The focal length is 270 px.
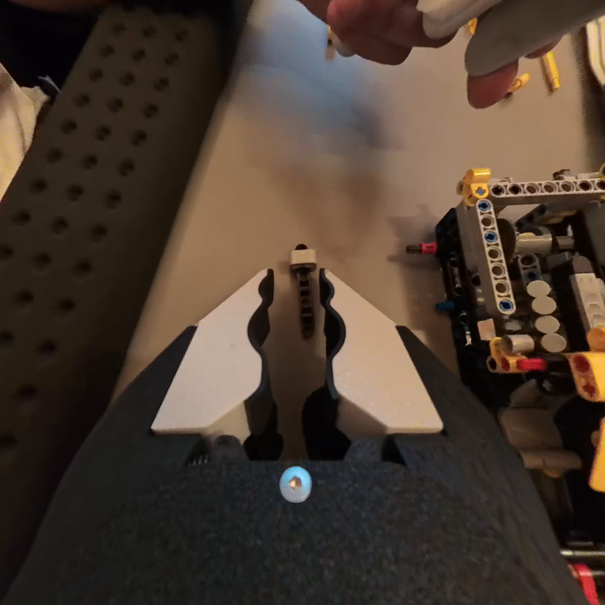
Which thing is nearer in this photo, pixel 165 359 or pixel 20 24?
pixel 165 359

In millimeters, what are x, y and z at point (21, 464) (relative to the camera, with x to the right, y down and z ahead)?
(-128, 73, 121)

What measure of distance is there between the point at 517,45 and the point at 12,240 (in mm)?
252

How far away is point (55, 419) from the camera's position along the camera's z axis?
12.6 centimetres

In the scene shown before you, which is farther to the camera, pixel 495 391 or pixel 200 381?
pixel 495 391

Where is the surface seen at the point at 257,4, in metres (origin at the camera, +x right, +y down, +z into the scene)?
(-0.037, -0.244, 0.216)

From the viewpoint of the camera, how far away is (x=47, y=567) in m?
0.043

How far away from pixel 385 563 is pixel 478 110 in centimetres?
25.7

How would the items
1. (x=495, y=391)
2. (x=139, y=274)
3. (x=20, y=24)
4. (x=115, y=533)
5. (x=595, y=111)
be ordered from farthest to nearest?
(x=20, y=24)
(x=595, y=111)
(x=139, y=274)
(x=495, y=391)
(x=115, y=533)

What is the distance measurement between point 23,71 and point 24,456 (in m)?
0.367

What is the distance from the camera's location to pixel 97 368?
0.137 metres

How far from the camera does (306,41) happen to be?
20.6cm

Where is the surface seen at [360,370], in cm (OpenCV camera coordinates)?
(1.7, 2.0, 7.8)

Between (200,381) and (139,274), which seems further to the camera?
(139,274)

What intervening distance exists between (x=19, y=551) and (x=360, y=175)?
26.1 cm

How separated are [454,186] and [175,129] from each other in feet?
0.598

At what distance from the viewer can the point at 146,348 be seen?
0.153 metres

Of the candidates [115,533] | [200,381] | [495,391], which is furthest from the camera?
[495,391]

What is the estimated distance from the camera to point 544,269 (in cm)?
13.7

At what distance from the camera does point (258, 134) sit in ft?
0.613

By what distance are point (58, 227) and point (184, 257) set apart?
0.225ft

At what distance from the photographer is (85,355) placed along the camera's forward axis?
134mm

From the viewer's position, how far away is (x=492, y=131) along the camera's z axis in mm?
186
